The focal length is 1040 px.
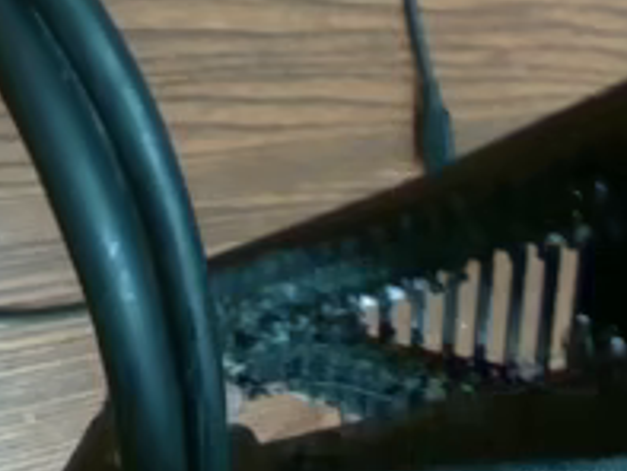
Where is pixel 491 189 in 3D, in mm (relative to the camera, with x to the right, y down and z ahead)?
(24, -7, 145)

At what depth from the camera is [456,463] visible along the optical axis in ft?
0.323

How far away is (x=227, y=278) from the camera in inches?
5.84

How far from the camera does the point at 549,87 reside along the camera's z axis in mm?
444

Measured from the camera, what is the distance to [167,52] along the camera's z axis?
325mm

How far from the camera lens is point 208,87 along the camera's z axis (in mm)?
338

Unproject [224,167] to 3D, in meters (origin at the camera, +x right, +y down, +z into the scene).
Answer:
(-0.031, -0.024, 0.352)

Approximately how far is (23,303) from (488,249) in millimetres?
207

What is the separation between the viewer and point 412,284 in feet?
0.499

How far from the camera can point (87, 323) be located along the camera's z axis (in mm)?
337

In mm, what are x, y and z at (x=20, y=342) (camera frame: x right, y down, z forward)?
(-93, 33, 324)

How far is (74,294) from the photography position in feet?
1.085

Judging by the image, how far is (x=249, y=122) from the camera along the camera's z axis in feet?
1.159
